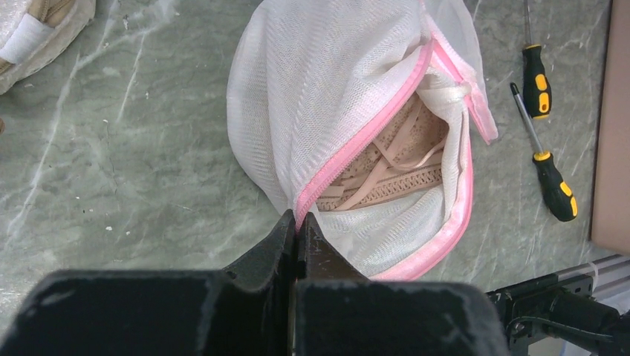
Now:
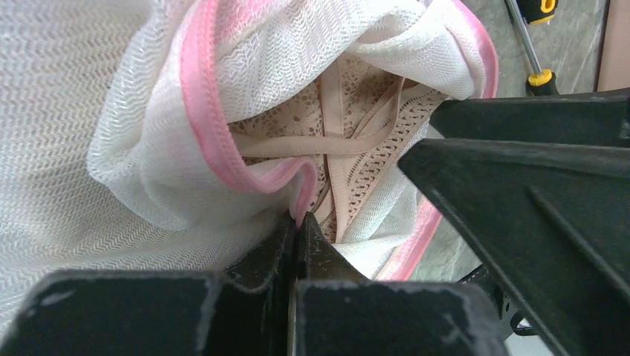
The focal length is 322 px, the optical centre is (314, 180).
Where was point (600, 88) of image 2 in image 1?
[598, 181]
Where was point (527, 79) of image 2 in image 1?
[533, 156]
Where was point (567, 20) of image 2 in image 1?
[565, 123]
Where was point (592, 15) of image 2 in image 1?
[586, 123]
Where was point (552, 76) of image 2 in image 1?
[550, 155]
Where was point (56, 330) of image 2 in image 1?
on the gripper
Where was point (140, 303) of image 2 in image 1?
on the gripper
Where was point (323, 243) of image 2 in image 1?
on the gripper
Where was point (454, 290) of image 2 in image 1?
on the gripper
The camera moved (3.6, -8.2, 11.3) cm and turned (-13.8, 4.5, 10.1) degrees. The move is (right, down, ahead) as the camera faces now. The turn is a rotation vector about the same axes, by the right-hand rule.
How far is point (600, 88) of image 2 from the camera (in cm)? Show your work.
In image 1: (598, 181)
Lens distortion: small
Without the rotation = (598, 181) rotated by (13.8, -4.5, -10.1) degrees = (557, 57)
Disparity in x = 557 - 600 = -43 px
Pixels from centre = 557 - 314 = 243 px
Depth = (focal length × move right - pixels from centre × move ahead) / disparity = (322 × 3.6 - 243 × 11.3) / (-43) = (1159.2 - 2745.9) / (-43) = -1586.7 / (-43) = 36.9 cm
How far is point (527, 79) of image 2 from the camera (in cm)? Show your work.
In image 1: (533, 156)
Lens distortion: small
Without the rotation = (533, 156) rotated by (13.8, -4.5, -10.1) degrees = (495, 41)
Disparity in y = 41 - 79 = -38 px
Pixels from centre = 41 - 180 = -139 px
Depth = (focal length × move down - pixels from centre × move ahead) / disparity = (322 × (-8.2) - (-139) × 11.3) / (-38) = (-2640.4 - (-1570.7)) / (-38) = -1069.7 / (-38) = 28.2 cm
